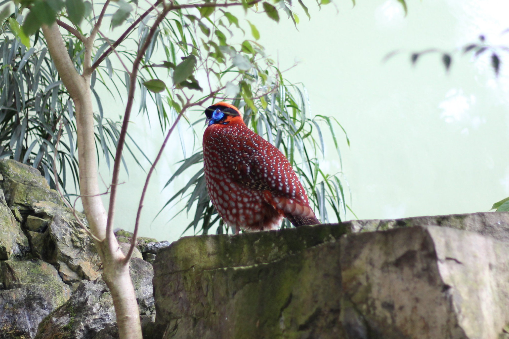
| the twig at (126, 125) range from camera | 68.6 inches |
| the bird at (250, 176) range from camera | 83.7 inches |
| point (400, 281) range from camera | 56.8 inches |
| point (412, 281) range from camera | 56.3 inches |
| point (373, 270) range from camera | 58.0 inches |
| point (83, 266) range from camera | 112.9 inches |
